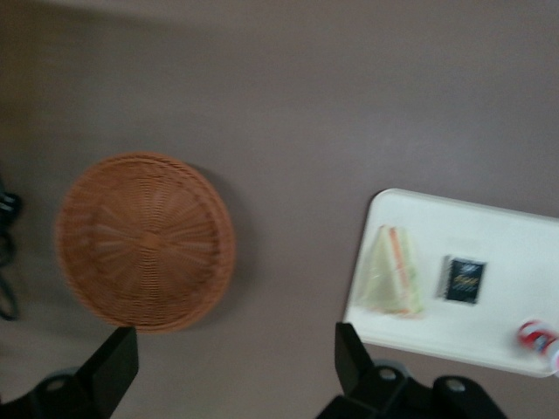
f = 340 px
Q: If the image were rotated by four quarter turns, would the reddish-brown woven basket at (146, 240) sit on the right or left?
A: left
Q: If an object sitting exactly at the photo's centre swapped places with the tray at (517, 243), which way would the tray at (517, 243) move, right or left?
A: left
